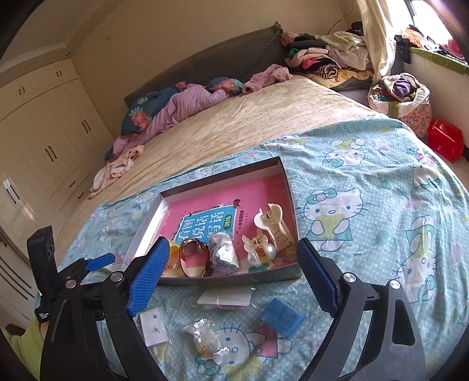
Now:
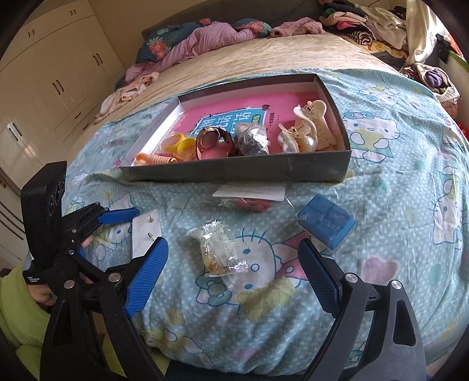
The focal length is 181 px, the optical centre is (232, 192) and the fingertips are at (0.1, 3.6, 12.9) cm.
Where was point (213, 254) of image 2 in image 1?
[203, 344]
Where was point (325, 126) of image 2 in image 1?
[282, 231]
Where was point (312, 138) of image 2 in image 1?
[272, 244]
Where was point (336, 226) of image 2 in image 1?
[286, 325]
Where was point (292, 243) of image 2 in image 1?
[261, 331]
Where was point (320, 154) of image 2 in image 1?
[274, 269]
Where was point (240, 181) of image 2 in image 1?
[218, 287]
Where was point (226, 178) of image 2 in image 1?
[207, 283]
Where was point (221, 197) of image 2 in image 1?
[203, 304]
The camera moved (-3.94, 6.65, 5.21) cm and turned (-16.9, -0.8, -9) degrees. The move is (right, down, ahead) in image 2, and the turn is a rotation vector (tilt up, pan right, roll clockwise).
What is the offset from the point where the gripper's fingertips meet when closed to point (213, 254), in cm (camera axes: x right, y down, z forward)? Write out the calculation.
Same point in image 1: (203, 344)
Lens distortion: too large to triangulate
Estimated depth ~ 14.7 cm
Right of the camera ~ -1.7 cm
Down from the camera ~ 5.3 cm
From the fingertips = (right, down, depth) - fingertips = (-1.7, 5.3, 14.7) - (0.1, 3.6, 12.9) = (-1.8, 1.7, 1.8) cm
Between the fingers? no
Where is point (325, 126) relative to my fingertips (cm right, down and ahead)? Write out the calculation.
Same point in image 1: (282, 231)
Lens distortion: too large to triangulate
Estimated depth ~ 16.7 cm
Right of the camera ~ 10.0 cm
Down from the camera ~ -7.1 cm
From the fingertips = (right, down, depth) - fingertips = (10.0, -7.1, 16.7) - (0.1, 3.6, 12.9) = (9.9, -10.7, 3.8) cm
Between the fingers? no
